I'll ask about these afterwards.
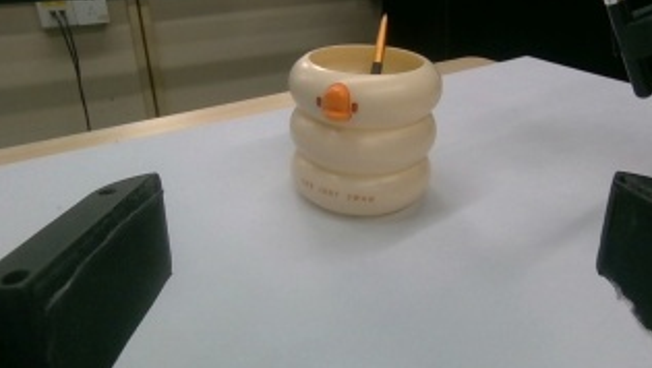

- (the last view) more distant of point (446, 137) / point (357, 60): point (446, 137)
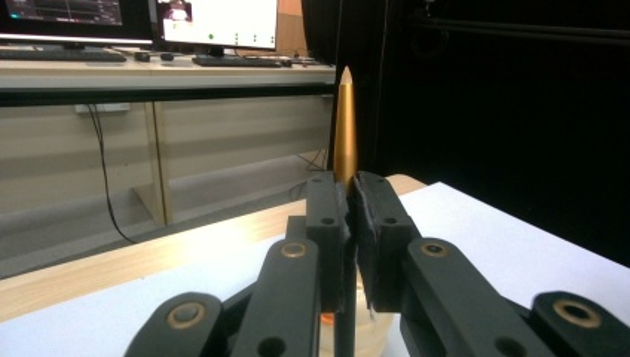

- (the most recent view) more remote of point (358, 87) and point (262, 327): point (358, 87)
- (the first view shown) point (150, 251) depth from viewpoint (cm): 8.1
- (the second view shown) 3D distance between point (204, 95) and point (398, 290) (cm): 105.9
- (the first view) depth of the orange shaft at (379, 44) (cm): 32.3
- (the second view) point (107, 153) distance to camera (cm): 125.9
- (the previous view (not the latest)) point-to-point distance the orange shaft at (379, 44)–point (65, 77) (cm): 127.6
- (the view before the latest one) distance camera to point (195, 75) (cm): 154.7
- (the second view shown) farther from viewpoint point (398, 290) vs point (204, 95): point (204, 95)
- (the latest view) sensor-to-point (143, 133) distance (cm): 131.8
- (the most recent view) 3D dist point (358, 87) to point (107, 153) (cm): 108.5
